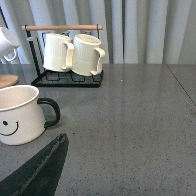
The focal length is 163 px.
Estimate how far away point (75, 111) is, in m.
0.403
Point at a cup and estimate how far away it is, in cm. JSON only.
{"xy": [16, 114], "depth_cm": 26.8}
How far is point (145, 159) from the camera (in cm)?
27.8
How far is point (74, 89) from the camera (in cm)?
51.0
